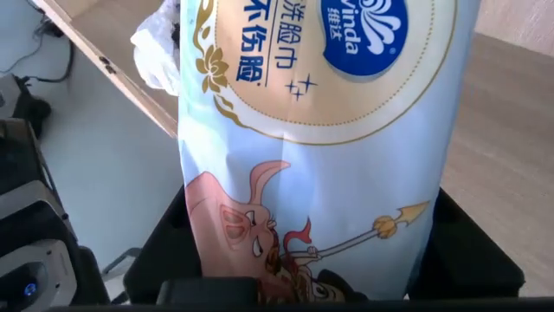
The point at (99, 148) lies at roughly 1.561 m from the camera.
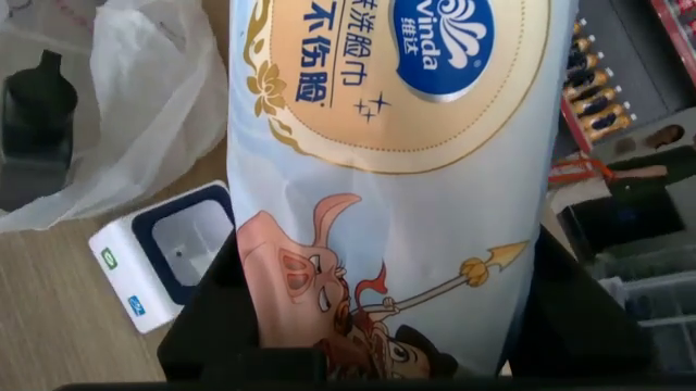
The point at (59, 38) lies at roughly 0.304 m from the camera.
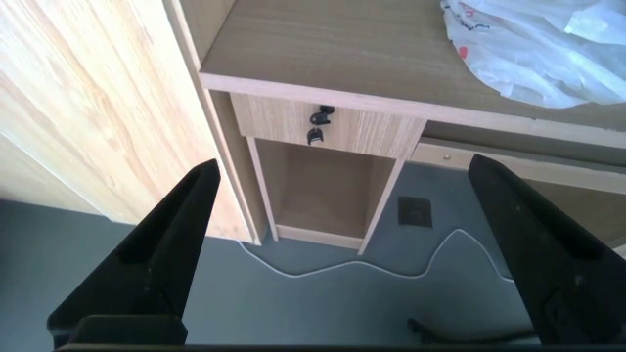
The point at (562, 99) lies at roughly 0.393 m from the camera.
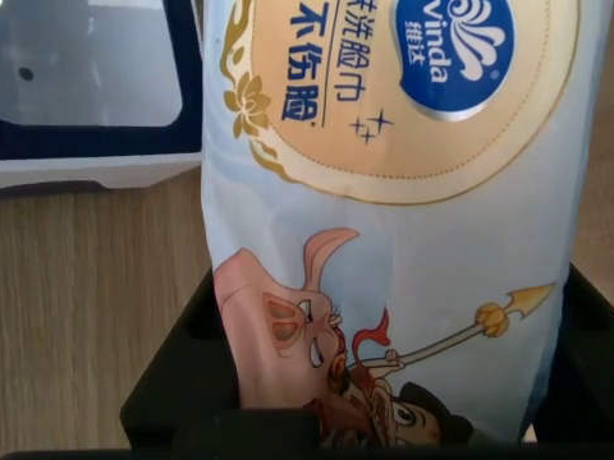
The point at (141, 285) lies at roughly 0.235 m from the camera.
